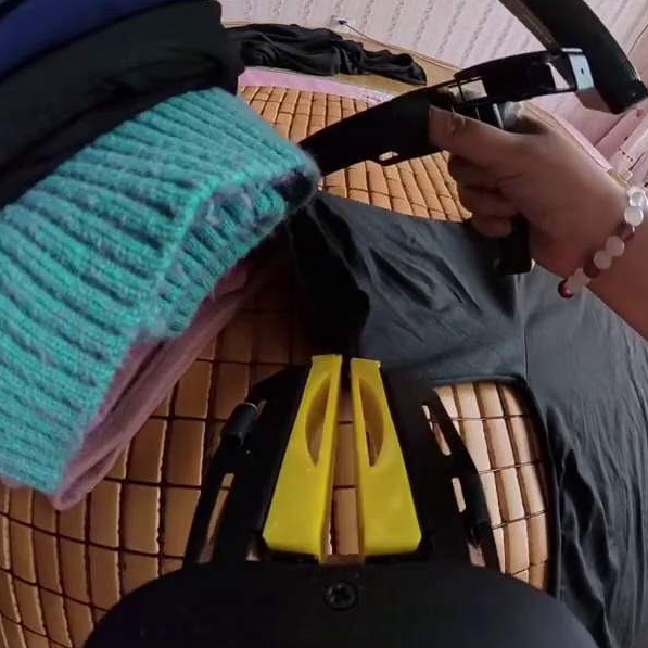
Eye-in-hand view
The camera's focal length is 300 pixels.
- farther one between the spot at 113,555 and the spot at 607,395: spot at 607,395
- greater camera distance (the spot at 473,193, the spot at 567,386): spot at 567,386
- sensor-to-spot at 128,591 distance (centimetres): 11.2
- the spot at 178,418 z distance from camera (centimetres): 17.3
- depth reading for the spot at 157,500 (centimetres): 14.6
